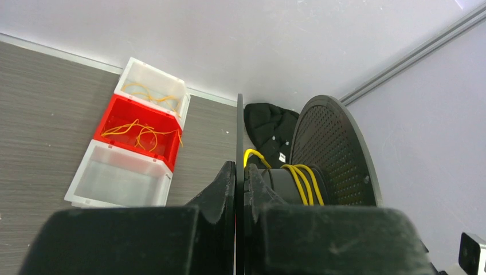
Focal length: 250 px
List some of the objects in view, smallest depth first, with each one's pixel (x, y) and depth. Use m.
1. white plastic bin: [108, 175]; 0.530 m
2. red plastic bin: [121, 110]; 0.569 m
3. yellow cord: [145, 129]; 0.617 m
4. white plastic bin: [160, 84]; 0.667 m
5. black fabric bag: [270, 128]; 0.826 m

